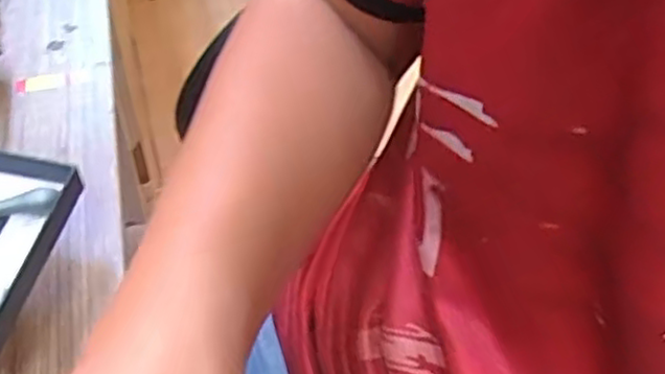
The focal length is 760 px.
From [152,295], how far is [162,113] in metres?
1.570

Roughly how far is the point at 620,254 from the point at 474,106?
0.229 feet

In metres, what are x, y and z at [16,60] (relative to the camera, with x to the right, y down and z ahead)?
(-0.201, -0.080, 0.459)

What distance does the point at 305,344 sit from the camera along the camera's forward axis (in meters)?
0.433

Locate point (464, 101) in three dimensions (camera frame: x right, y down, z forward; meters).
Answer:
(0.048, -0.032, 0.287)

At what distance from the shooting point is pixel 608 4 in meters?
0.227

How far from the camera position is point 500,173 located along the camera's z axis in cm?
29.1

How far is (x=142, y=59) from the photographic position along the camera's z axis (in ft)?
5.576

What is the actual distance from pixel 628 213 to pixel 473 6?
8.4 centimetres

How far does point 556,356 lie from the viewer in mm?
314

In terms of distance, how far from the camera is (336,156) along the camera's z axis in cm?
34.5

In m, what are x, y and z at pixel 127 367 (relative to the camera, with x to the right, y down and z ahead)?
(-0.062, 0.054, 0.226)

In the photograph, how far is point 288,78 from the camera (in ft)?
1.114

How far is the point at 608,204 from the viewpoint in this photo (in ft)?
0.859

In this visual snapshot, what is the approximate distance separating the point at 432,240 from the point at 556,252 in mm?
60

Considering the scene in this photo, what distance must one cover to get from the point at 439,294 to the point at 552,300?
2.15 inches

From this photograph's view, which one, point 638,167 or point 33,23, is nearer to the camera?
point 638,167

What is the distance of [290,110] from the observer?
334 mm

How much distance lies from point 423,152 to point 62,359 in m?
0.185
